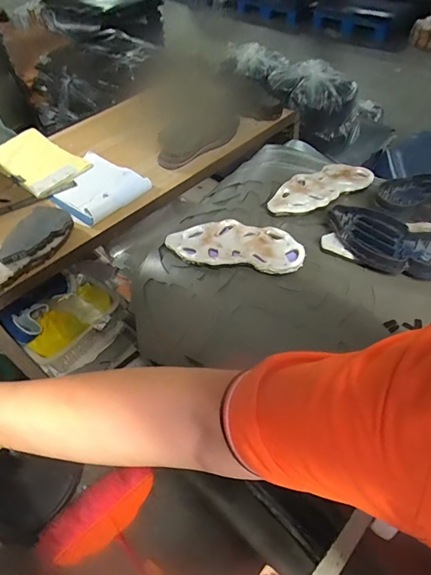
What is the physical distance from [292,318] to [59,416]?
0.440 metres

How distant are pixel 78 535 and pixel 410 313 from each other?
116.6 centimetres

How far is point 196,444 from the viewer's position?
31.2cm

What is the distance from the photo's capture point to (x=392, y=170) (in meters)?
1.907

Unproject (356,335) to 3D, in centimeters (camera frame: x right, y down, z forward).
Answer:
(23.4, 7.9, 65.3)

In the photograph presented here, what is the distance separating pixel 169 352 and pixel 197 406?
0.457m

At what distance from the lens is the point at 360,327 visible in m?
0.658

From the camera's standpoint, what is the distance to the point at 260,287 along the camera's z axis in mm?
721

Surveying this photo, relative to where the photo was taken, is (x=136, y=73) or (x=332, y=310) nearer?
(x=332, y=310)

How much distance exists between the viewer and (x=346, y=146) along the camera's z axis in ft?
5.908

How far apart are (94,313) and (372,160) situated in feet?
4.956

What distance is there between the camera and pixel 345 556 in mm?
418

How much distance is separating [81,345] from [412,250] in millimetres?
1134

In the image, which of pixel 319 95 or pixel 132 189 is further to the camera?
pixel 319 95

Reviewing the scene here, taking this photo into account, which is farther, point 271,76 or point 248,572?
point 271,76

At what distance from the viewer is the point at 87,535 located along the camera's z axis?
1.216m

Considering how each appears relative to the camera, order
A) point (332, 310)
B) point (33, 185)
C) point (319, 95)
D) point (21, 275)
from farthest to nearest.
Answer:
point (319, 95), point (33, 185), point (21, 275), point (332, 310)

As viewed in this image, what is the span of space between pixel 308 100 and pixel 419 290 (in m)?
1.082

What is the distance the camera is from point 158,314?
778 millimetres

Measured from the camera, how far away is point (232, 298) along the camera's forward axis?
28.21 inches

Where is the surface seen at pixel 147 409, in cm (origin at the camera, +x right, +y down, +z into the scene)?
(-5.4, 9.7, 31.3)

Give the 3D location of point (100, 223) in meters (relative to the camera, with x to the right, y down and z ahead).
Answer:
(-0.318, -0.177, 1.088)

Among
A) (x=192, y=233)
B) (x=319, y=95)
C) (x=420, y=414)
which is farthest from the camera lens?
(x=319, y=95)
